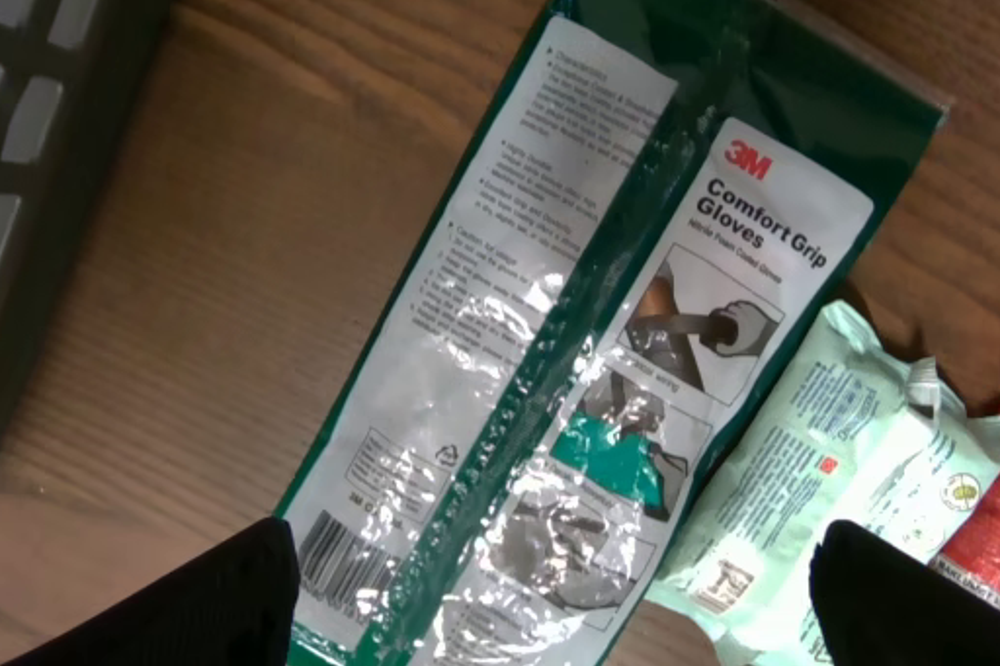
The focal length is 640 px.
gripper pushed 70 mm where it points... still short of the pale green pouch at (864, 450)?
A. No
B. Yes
B. Yes
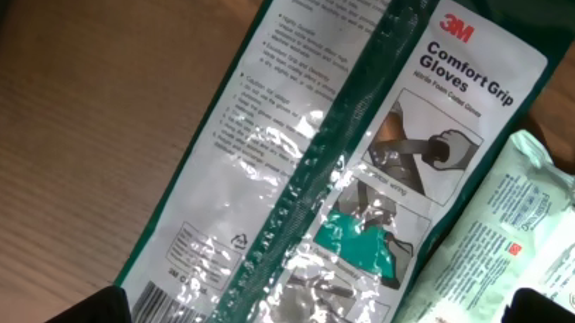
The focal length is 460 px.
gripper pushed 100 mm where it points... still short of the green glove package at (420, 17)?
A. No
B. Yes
B. Yes
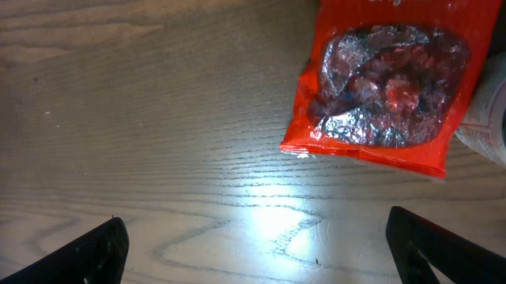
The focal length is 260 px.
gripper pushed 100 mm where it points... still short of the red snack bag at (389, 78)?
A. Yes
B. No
B. No
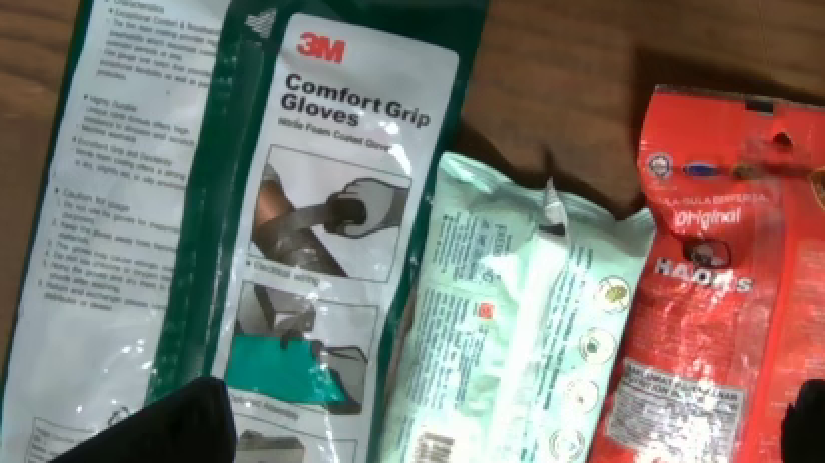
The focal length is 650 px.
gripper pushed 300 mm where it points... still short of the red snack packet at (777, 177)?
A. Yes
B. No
B. No
